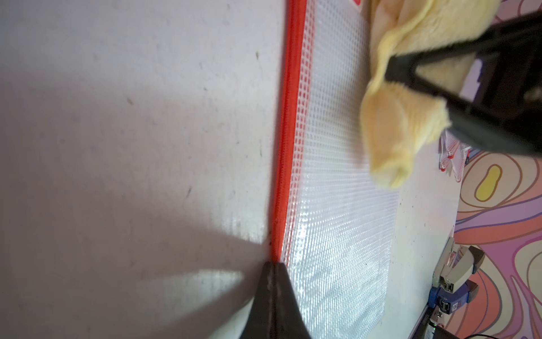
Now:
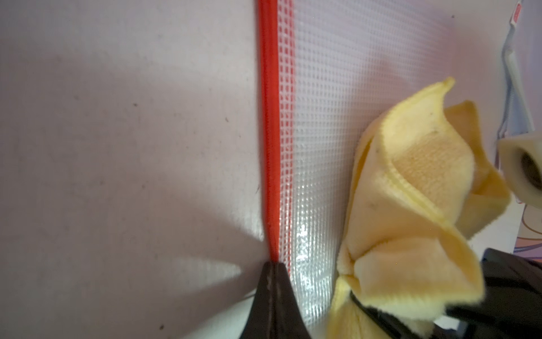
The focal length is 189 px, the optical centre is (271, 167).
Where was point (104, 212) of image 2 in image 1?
out of view
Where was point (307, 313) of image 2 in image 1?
hidden
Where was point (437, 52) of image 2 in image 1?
hidden
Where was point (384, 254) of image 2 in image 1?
moved
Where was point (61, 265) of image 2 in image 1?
out of view
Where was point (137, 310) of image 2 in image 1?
out of view
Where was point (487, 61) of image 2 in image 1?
hidden
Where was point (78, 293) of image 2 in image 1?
out of view
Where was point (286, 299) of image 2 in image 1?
on the gripper
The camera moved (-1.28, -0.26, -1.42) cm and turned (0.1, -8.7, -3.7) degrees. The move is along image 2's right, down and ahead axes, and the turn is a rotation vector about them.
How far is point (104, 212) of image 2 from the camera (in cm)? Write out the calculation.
Match in image 1: out of view, so can't triangulate
Depth by eye: about 6.1 cm
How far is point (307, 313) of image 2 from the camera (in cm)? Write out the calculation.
Match in image 1: hidden, so can't triangulate
Depth by eye: about 11.7 cm
